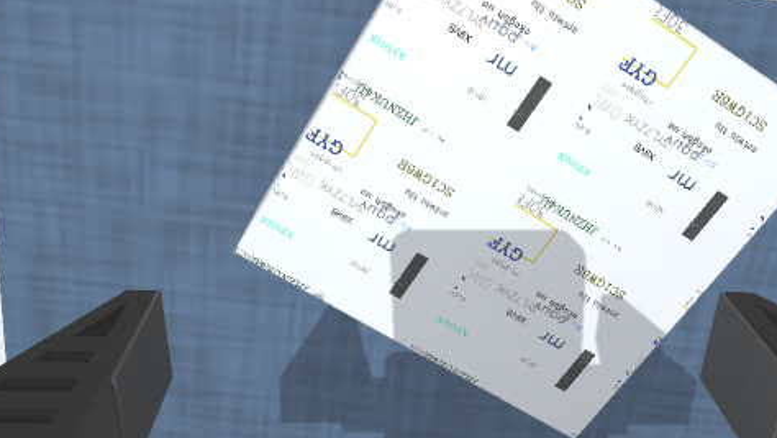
The lateral offset of the box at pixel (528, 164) from the gripper fingertips is 0.036 meters right.
The lateral move that lines the hand up with point (202, 186) is 0.078 meters left.
Looking down the gripper's axis, the fingertips are behind the box by 0.104 meters.
From the fingertips, the distance to point (431, 28) comes to 0.112 meters.
In the pointing direction, the distance still to close between the jaws and point (202, 186) is 0.155 meters.
